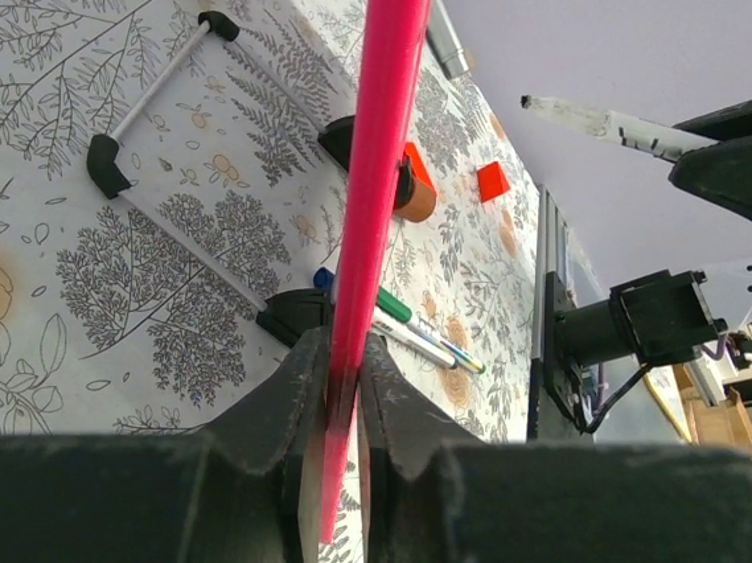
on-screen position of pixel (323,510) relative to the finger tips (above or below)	below
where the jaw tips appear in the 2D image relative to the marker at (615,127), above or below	below
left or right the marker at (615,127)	right
